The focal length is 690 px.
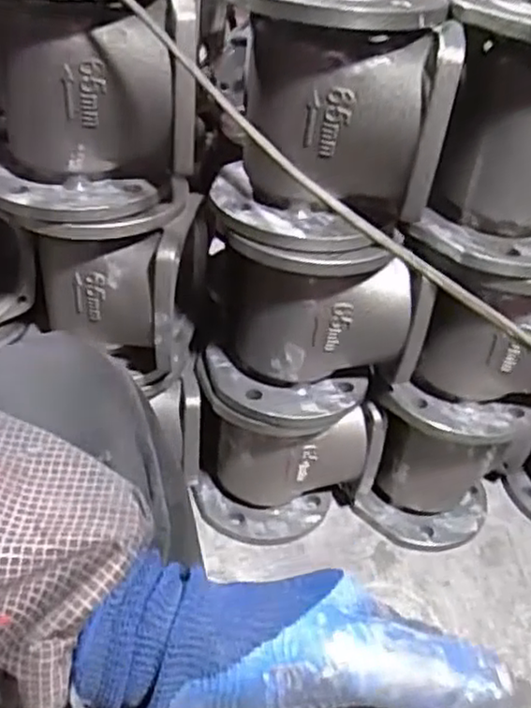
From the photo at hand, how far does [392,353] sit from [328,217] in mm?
161

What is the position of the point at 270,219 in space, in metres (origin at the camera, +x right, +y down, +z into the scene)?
(0.004, -0.117, 0.600)

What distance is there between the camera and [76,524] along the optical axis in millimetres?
246

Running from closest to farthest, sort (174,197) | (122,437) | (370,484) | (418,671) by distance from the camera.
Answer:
(418,671) < (122,437) < (174,197) < (370,484)

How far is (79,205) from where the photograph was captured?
60.0cm

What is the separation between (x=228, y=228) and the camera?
0.61 metres

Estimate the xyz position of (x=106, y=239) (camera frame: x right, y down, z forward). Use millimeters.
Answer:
(-145, -105, 622)

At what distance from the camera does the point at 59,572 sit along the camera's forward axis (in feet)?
0.80

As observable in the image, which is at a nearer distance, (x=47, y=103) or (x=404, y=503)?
(x=47, y=103)

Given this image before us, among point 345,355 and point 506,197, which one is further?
point 345,355

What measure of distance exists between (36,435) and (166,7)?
1.326 ft

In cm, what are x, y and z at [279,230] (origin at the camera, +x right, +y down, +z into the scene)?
(1.2, -10.6, 59.3)

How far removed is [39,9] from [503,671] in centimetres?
52.4

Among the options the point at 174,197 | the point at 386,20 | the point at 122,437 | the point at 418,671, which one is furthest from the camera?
the point at 174,197

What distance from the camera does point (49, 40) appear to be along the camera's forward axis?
0.53m

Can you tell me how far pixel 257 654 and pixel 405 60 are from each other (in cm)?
43.4

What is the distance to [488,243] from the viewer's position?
60.6cm

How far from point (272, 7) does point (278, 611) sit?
40.6 centimetres

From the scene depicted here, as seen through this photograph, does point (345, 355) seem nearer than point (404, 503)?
Yes

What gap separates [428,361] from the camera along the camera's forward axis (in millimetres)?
707

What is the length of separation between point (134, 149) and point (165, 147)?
0.091ft

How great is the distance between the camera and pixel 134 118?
56.8 centimetres

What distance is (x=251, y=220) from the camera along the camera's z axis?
0.61 metres
